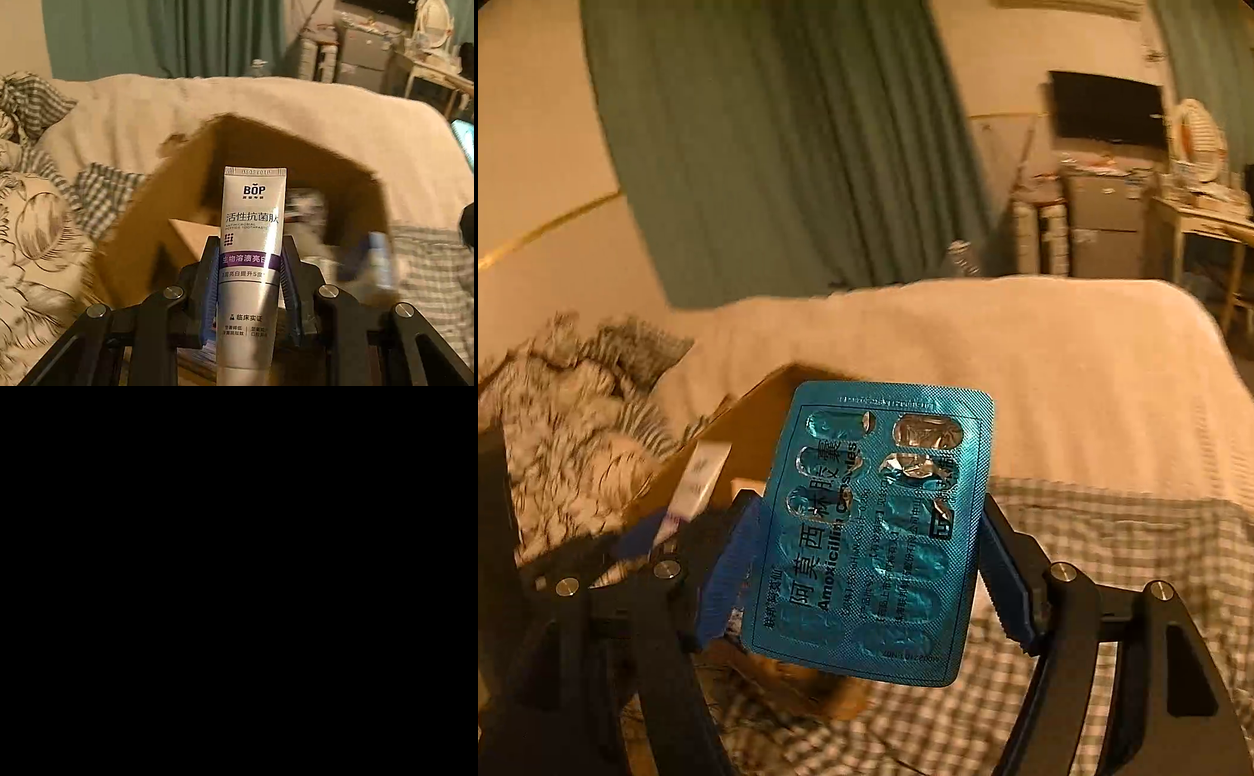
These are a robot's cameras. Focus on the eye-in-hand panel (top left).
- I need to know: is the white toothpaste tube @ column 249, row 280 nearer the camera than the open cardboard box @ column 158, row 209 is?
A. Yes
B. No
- A.
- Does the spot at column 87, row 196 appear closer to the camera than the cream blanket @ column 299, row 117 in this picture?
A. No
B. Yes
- B.
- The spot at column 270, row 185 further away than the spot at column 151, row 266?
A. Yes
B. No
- B.
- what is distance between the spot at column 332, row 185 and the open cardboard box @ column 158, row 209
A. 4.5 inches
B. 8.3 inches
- B.
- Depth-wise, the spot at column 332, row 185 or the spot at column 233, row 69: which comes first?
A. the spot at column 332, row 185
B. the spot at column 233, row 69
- A.
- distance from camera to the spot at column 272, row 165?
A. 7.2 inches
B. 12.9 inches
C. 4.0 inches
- B.
